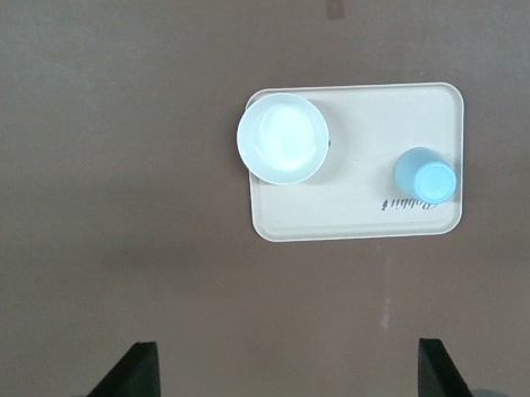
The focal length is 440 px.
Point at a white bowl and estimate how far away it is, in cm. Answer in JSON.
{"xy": [283, 138], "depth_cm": 60.3}
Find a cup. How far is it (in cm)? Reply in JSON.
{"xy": [424, 177], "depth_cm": 55.0}
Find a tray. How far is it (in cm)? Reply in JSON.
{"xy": [351, 199], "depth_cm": 64.2}
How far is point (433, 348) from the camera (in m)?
0.137
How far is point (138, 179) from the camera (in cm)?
63.0
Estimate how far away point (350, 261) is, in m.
0.660
